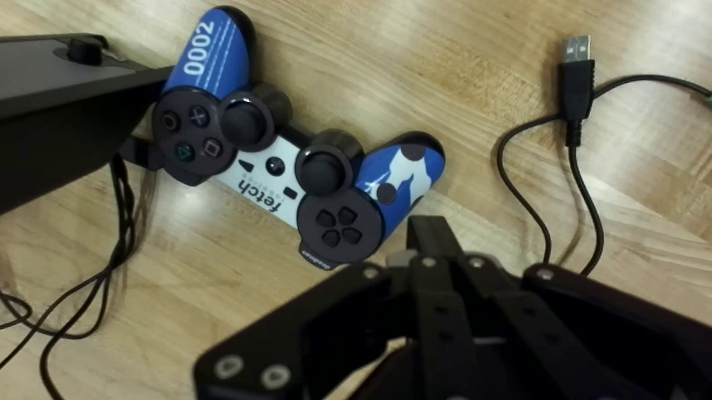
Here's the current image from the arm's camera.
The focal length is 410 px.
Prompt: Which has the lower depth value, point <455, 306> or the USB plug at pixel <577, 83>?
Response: Point <455, 306>.

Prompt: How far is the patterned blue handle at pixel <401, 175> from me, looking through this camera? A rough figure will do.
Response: Approximately 8 inches.

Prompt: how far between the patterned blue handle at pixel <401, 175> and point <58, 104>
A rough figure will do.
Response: Approximately 6 inches.

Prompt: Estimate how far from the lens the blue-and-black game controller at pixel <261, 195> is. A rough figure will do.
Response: Approximately 9 inches.

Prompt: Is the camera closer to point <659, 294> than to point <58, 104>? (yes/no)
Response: No.

